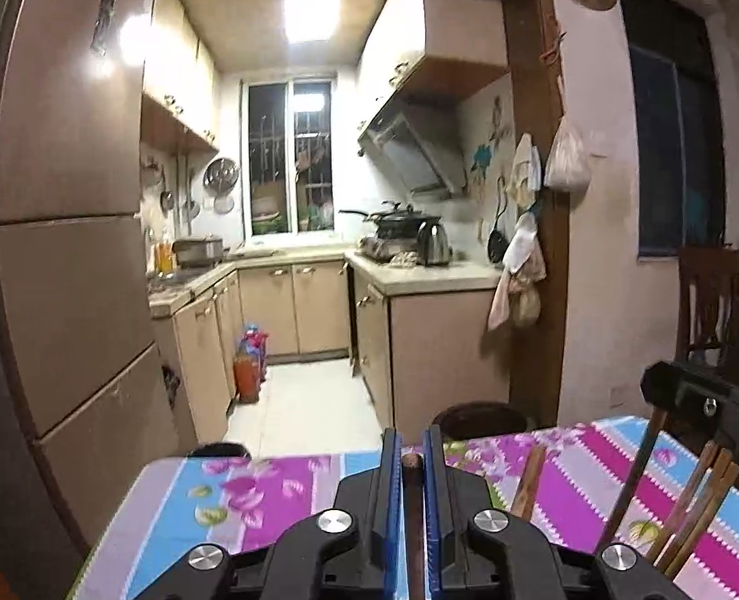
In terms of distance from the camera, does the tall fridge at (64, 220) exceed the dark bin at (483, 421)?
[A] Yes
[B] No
B
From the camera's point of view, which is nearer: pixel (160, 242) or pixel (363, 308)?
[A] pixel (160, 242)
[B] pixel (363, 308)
B
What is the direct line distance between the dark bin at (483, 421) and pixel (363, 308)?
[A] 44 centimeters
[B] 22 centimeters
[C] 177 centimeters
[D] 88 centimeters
D
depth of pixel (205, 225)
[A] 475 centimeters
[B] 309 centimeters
B
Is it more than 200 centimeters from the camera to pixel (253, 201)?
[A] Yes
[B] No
A
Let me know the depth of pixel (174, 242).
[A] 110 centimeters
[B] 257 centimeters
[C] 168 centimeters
B
